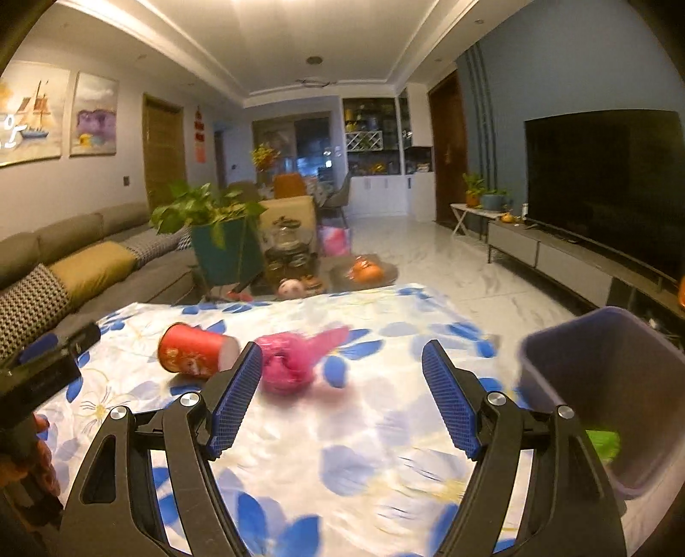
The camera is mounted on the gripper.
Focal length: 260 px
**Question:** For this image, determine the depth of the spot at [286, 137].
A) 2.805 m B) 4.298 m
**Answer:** B)

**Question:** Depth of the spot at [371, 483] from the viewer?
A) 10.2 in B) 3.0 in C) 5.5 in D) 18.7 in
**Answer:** C)

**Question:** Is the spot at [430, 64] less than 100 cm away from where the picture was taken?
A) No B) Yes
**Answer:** A)

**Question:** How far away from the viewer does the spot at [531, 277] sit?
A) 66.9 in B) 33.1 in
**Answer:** A)

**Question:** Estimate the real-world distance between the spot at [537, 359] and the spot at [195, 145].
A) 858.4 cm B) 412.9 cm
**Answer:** B)

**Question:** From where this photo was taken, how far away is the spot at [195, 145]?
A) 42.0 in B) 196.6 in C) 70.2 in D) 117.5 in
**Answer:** D)

